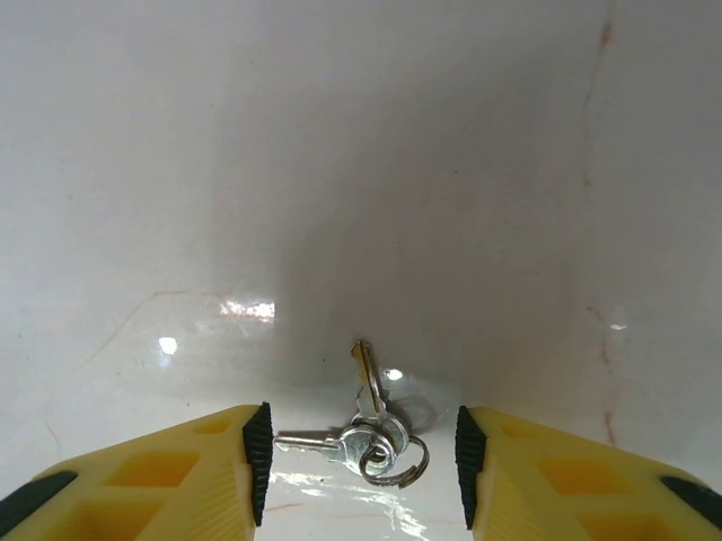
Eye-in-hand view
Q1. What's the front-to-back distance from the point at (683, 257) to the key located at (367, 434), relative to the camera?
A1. 2.5 cm

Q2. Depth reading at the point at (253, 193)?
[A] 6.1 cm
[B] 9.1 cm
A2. B

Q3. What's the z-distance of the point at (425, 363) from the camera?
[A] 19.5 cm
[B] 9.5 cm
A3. B

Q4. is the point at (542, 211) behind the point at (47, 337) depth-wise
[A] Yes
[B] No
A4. B

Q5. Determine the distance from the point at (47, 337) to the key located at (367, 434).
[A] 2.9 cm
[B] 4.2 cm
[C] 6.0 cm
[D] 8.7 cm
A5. D

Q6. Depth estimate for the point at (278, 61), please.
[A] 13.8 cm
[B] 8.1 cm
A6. B

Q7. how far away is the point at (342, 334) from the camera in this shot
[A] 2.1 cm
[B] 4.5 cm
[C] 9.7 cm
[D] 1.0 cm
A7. C

